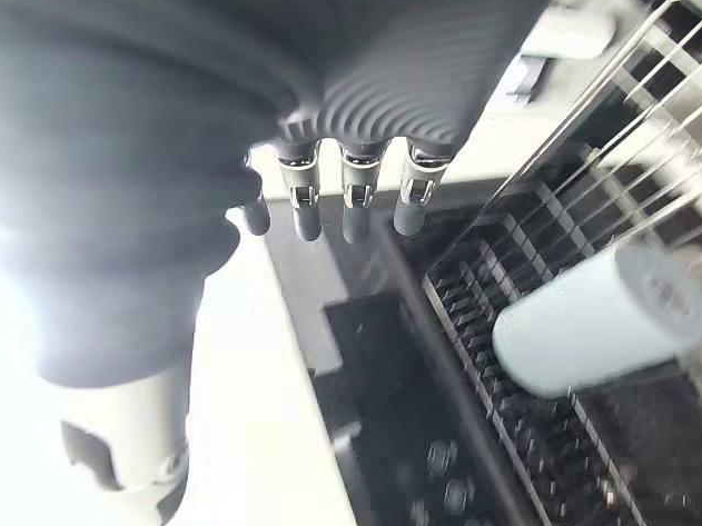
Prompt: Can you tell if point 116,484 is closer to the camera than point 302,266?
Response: Yes

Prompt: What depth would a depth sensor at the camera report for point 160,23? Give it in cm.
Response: 3.8 centimeters

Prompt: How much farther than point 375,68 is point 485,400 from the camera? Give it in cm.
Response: 21.8 centimeters

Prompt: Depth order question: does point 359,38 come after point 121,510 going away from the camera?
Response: No

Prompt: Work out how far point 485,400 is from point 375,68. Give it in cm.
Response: 28.2 centimeters

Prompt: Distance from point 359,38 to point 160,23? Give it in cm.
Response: 3.1 centimeters

